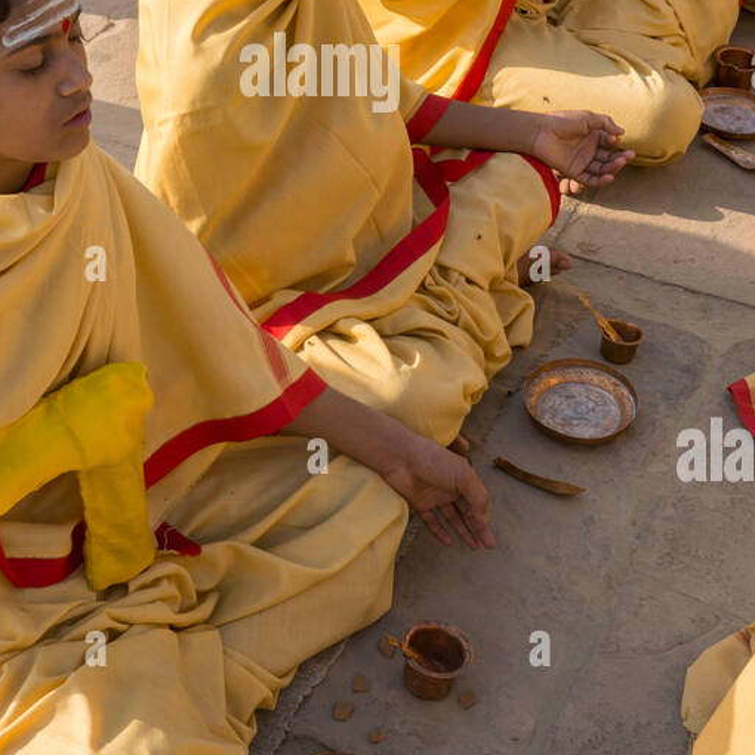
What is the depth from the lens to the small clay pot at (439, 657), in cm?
327.7
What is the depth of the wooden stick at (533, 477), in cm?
372.3
